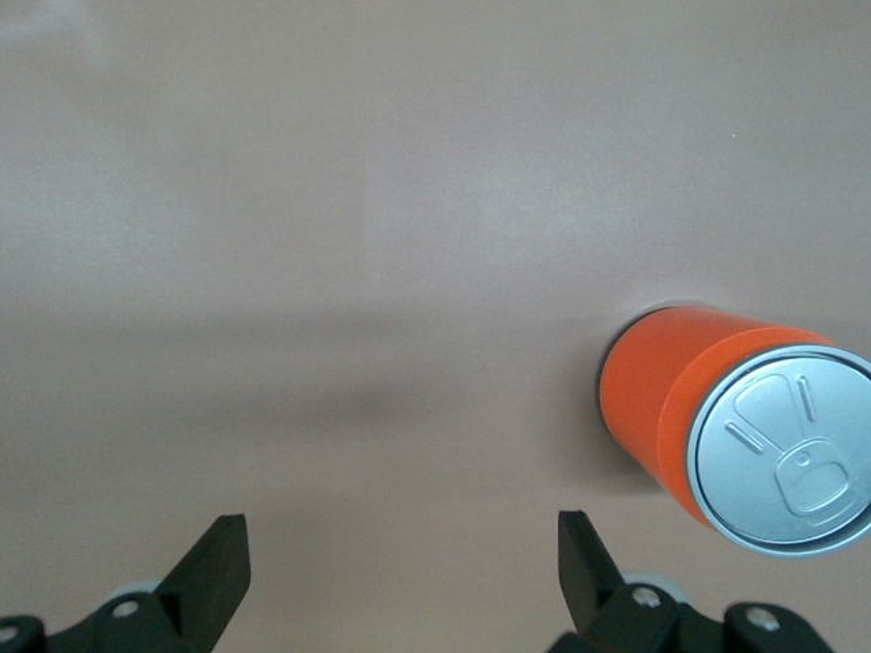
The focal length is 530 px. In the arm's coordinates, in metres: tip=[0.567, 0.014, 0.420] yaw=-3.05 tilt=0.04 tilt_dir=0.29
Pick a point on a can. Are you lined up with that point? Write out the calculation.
Can: at (742, 411)
Going straight down, the gripper lands at: (440, 335)
Gap right in the picture ~ 0.224 m
Gap up in the picture ~ -0.031 m
Picture right, in the arm's axes = (cos(yaw), sin(yaw)) = (cos(-3.05), sin(-3.05)) = (-0.996, -0.091)
Picture up, in the arm's axes = (-sin(yaw), cos(yaw)) = (0.091, -0.996)
Move = gap right * picture right + gap up * picture up = 0.224 * (-0.996, -0.091) + (-0.031) * (0.091, -0.996) = (-0.226, 0.010) m
Goal = tip + move = (0.567, 0.014) + (-0.226, 0.010) = (0.341, 0.024) m
Length of the move = sqrt((-0.226)**2 + 0.010**2) = 0.226 m
Lined up (within 0.02 m)? 0.226 >= 0.02, so no
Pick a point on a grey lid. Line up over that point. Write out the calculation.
Grey lid: at (779, 455)
Going straight down, the gripper lands at: (440, 335)
Gap right in the picture ~ 0.253 m
Gap up in the picture ~ -0.063 m
Picture right, in the arm's axes = (cos(yaw), sin(yaw)) = (cos(-3.05), sin(-3.05)) = (-0.996, -0.091)
Picture up, in the arm's axes = (-sin(yaw), cos(yaw)) = (0.091, -0.996)
Move = gap right * picture right + gap up * picture up = 0.253 * (-0.996, -0.091) + (-0.063) * (0.091, -0.996) = (-0.258, 0.040) m
Goal = tip + move = (0.567, 0.014) + (-0.258, 0.040) = (0.309, 0.054) m
Length of the move = sqrt((-0.258)**2 + 0.040**2) = 0.261 m
Lined up before moving (within 0.02 m)? 0.261 >= 0.02, so no
